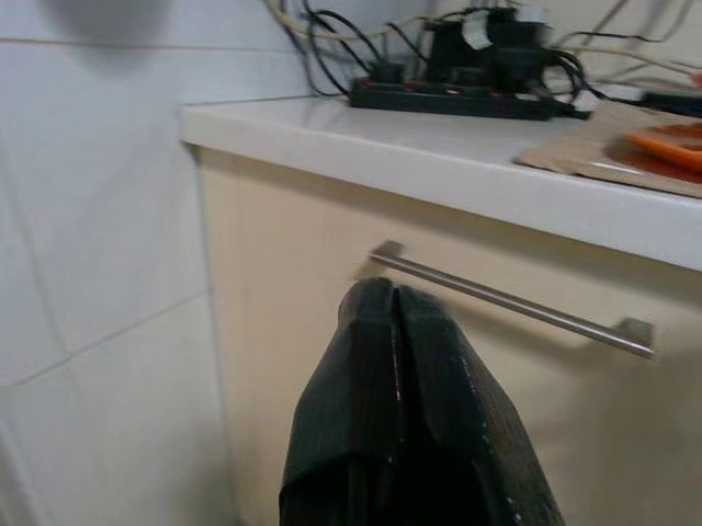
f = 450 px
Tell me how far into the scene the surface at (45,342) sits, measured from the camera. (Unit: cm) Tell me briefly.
The surface at (45,342) sits 42.0 centimeters from the camera.
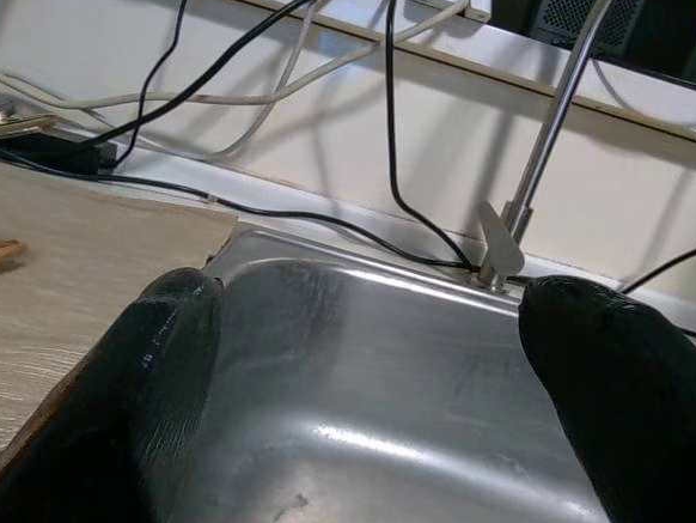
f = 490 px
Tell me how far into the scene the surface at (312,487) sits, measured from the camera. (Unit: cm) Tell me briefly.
The surface at (312,487) sits 40.9 centimeters from the camera.
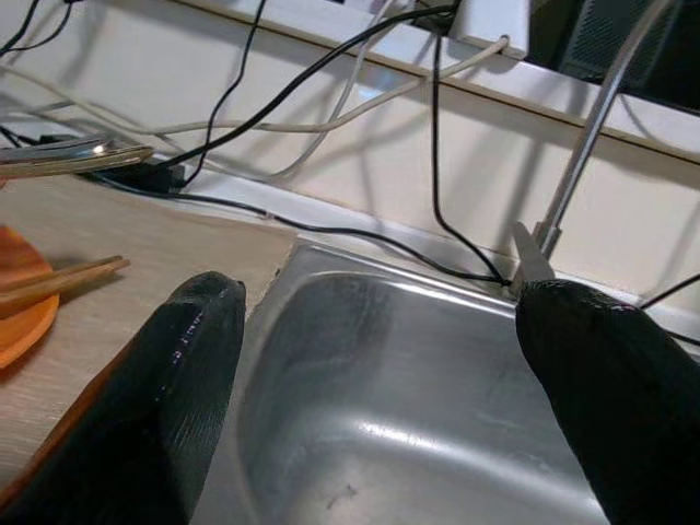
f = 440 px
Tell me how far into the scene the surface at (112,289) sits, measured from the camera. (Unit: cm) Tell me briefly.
The surface at (112,289) sits 22.6 centimeters from the camera.
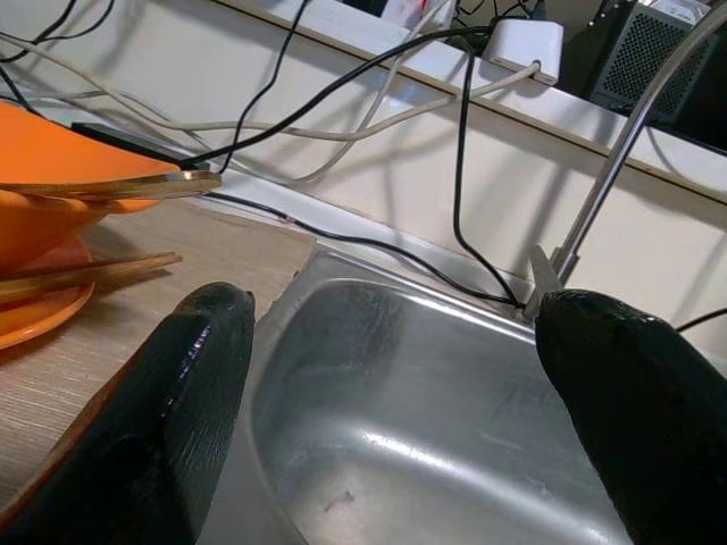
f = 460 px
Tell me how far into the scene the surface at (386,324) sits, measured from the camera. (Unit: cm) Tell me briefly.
The surface at (386,324) sits 44.6 centimeters from the camera.
